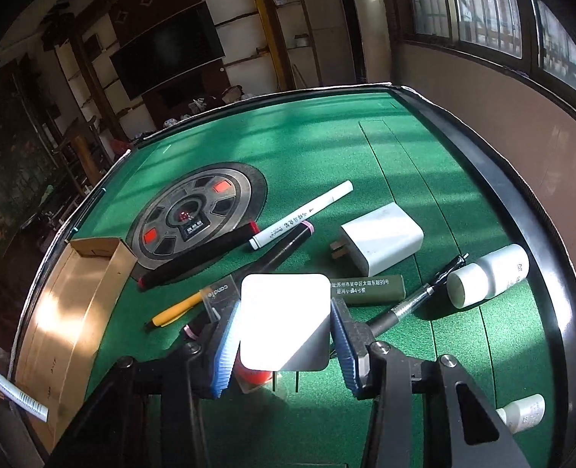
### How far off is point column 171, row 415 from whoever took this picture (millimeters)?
About 42 mm.

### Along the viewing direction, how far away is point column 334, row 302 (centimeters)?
About 11.0 cm.

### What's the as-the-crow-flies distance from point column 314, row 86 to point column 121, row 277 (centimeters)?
About 231.0 cm.

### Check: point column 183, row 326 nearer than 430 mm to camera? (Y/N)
Y.

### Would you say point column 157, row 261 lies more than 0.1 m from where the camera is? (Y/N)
Y.

